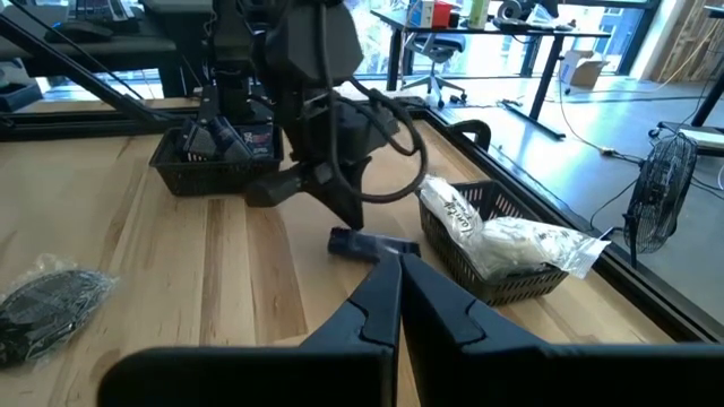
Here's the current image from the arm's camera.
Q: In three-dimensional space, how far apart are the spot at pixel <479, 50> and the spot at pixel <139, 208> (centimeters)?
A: Estimated: 373.2 centimeters.
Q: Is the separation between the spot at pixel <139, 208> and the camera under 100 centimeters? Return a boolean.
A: True
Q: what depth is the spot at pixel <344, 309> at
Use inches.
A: It's about 2.8 inches away.
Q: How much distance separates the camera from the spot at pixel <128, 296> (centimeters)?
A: 32.7 centimeters.
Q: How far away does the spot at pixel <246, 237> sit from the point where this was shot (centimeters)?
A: Looks like 40.7 centimeters.
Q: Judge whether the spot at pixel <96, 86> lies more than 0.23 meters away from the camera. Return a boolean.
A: True
